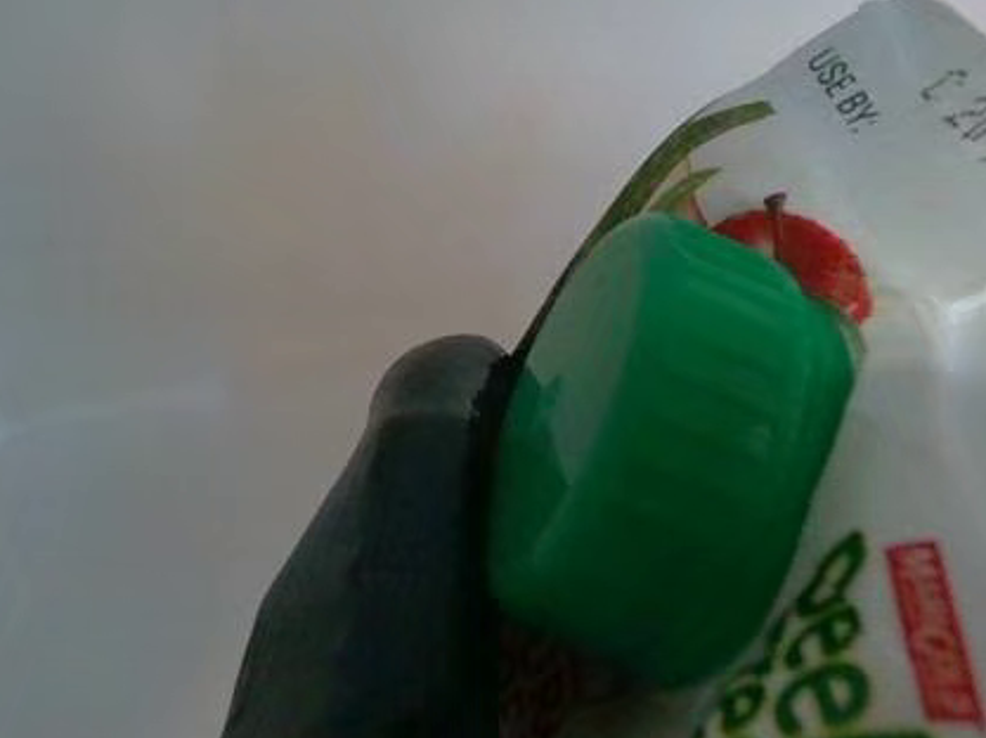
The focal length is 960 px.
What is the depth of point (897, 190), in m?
0.07
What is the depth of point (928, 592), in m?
0.06
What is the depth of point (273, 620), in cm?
6.3
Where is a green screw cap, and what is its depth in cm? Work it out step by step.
Location: (684, 377)
Opposite edges: (580, 643), (748, 250)
Size in pixels = √((748 − 580)² + (643 − 250)²) = 427 px
Physical size ≈ 2.8 cm
Depth = focal length × physical size / size in pixels = 960 × 2.8 / 427 = 6.3 cm
